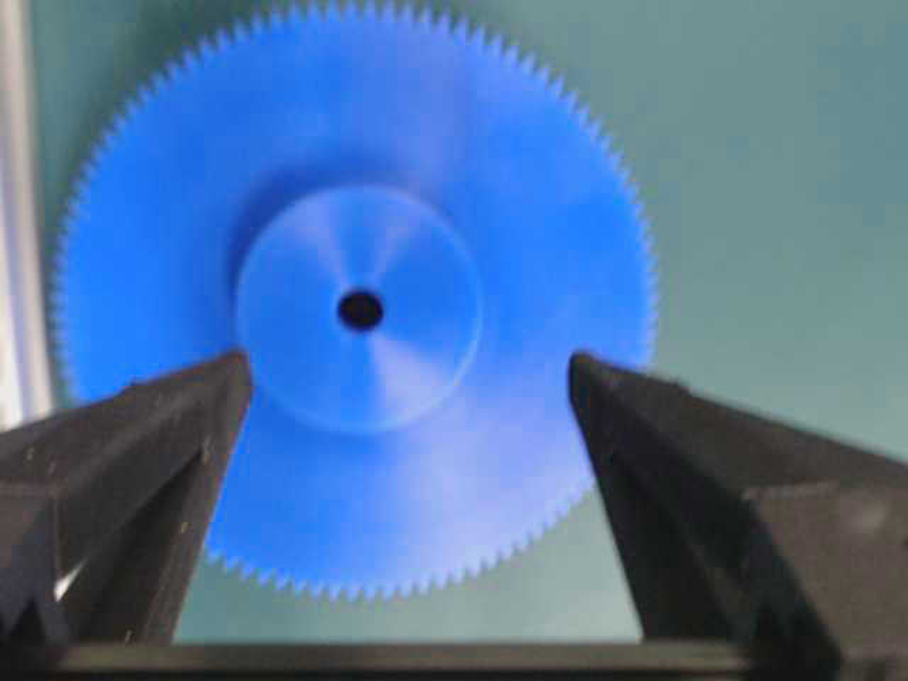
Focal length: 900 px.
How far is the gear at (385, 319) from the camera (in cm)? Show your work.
Physical size ≈ 14.8 cm
Opposite edges: (170, 70), (558, 518)
Size in the image = √((558 − 170)² + (518 − 70)²) = 593 px
Distance from the camera = focal length × physical size ÷ size in the image = 900 × 14.8 ÷ 593 = 22.5 cm
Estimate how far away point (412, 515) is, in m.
0.230
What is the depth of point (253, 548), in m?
0.229
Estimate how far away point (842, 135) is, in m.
0.259
